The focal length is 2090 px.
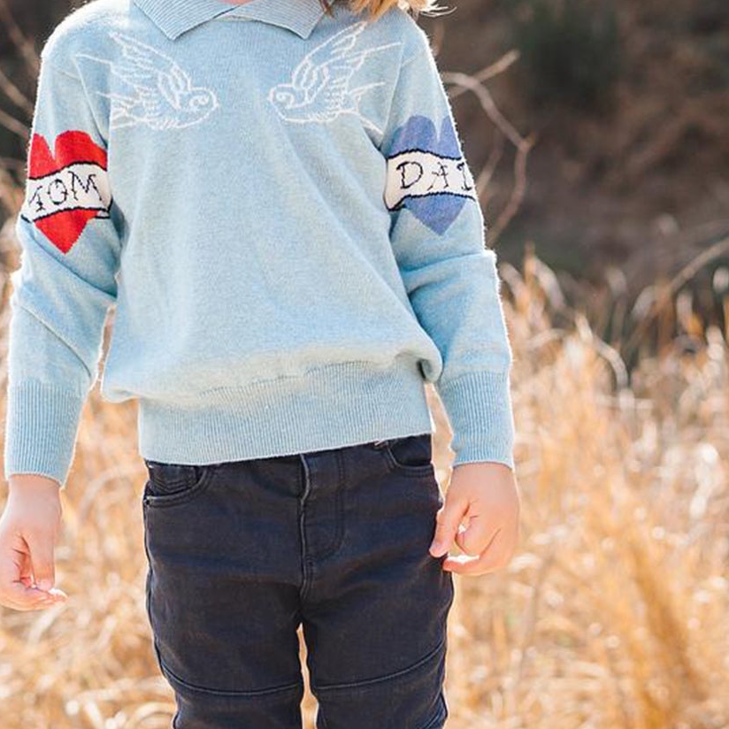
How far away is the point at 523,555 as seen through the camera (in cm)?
367

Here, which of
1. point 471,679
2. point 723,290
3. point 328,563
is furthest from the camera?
point 723,290

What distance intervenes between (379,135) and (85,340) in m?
0.36

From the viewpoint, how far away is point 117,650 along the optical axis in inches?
141

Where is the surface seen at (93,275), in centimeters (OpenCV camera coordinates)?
(-28, -9, 213)

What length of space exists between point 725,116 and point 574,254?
1372 mm

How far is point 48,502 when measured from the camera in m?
2.05

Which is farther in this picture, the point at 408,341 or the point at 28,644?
the point at 28,644

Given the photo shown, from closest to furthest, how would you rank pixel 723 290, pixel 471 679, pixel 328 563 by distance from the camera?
pixel 328 563 → pixel 471 679 → pixel 723 290

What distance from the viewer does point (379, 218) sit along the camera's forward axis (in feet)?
6.84

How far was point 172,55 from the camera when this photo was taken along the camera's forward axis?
2078 mm

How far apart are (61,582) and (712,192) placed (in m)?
5.60

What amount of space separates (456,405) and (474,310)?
100mm

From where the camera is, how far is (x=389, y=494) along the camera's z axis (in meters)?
2.01

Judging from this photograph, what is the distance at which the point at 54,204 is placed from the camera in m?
2.10

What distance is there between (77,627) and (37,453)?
5.13ft

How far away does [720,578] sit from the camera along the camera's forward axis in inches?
146

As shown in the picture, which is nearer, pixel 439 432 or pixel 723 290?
pixel 439 432

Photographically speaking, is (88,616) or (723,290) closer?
(88,616)

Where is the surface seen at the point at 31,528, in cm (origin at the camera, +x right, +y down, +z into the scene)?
(-33, 16, 204)

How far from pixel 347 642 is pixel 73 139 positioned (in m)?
0.58

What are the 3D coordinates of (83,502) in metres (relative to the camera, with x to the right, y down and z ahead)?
(-0.49, 0.24, 3.63)

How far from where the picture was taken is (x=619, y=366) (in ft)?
13.3
